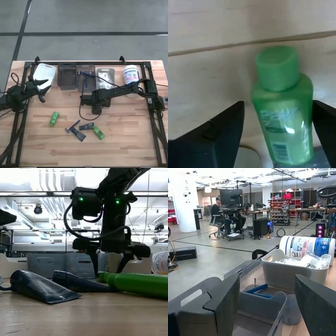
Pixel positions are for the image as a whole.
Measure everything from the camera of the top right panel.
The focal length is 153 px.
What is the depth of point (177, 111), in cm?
11.0
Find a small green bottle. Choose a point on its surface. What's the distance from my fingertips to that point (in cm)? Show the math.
Where the fingertips would meet: pixel (281, 109), depth ≈ 10.9 cm
Small green bottle: pixel (281, 107), depth ≈ 8.2 cm
Forward = object depth - fingertip depth = 8.2 - 10.9 = -2.7 cm
Right of the fingertips ≈ -0.3 cm
Down from the fingertips ≈ -0.5 cm
Distance = √(forward² + right² + down²) = √((-2.7)² + (-0.3)² + (-0.5)²) = 2.8 cm
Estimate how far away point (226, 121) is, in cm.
7.3
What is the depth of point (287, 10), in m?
0.080
